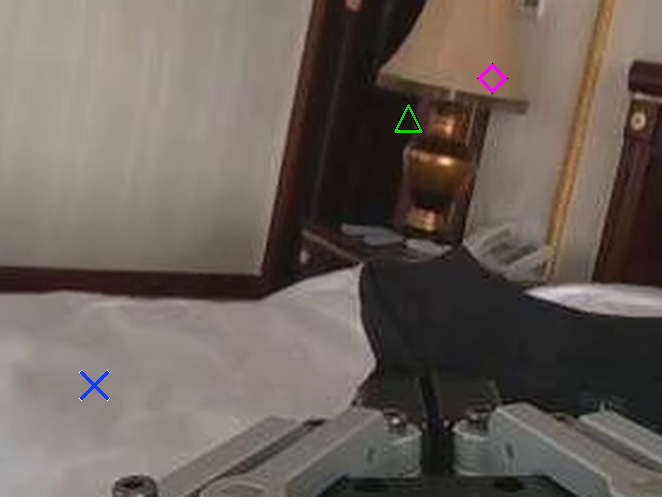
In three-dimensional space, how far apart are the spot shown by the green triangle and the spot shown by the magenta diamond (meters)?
1.30m

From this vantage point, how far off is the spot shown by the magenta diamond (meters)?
2.50m

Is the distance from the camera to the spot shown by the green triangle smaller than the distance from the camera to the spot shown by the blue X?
no

